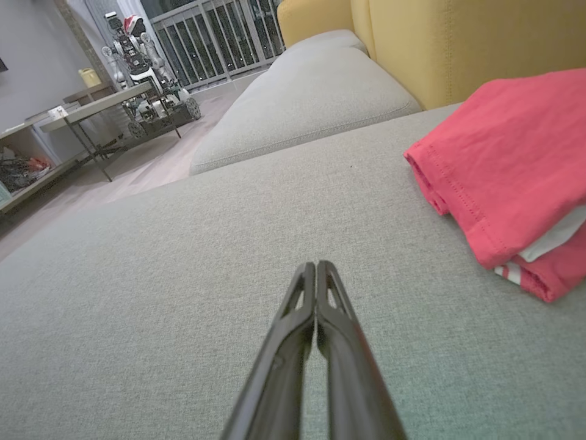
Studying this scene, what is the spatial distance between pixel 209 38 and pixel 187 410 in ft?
13.67

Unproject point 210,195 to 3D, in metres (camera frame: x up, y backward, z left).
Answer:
(0.031, -0.389, 0.104)

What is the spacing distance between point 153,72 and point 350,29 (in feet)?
5.78

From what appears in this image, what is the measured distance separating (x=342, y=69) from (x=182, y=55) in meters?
3.55

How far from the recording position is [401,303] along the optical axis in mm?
185

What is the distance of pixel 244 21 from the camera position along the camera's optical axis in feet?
11.20

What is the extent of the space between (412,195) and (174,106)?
305.9 cm

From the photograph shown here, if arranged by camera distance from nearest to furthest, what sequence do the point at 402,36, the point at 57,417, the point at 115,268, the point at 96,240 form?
the point at 57,417 → the point at 115,268 → the point at 96,240 → the point at 402,36

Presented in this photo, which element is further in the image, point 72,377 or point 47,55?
point 47,55

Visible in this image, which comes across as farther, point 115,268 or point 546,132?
point 115,268

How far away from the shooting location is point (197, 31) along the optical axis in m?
3.54

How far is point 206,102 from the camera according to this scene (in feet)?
11.35

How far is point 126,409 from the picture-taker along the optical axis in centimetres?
19.9

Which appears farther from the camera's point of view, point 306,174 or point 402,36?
point 402,36

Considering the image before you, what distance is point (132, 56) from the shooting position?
8.650 feet

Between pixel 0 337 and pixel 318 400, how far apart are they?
0.34 m

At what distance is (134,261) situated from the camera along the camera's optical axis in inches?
12.56

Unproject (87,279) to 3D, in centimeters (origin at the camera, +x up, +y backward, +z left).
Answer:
(-6.2, -32.3, 21.5)

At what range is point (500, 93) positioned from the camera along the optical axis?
23.1cm

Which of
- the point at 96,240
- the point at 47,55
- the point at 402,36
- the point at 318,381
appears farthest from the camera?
the point at 47,55

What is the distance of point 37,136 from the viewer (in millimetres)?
2230

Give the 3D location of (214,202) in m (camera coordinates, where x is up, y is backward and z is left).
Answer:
(0.021, -0.368, 0.094)

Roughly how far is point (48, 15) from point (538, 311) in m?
4.18
